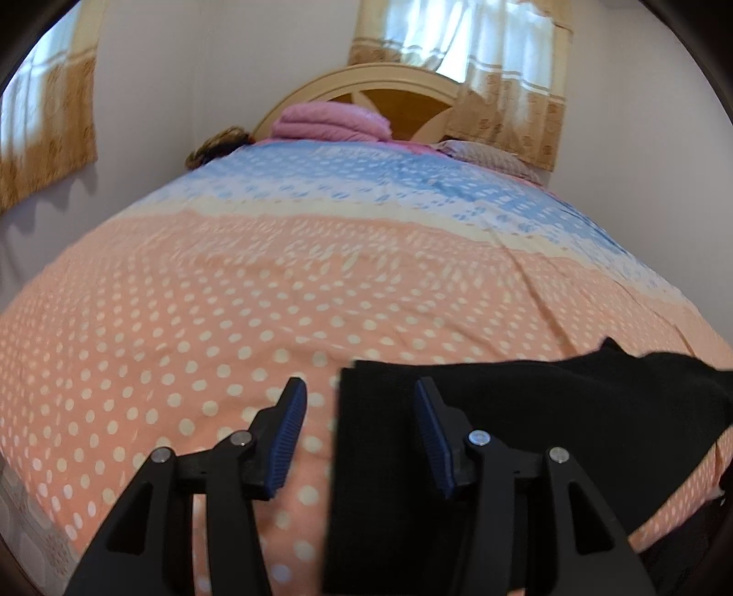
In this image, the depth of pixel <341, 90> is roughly 1322 mm.
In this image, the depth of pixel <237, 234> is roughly 317 mm.
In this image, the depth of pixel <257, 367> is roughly 171 mm.
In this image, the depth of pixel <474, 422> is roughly 132 mm.
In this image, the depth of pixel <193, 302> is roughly 212 mm.
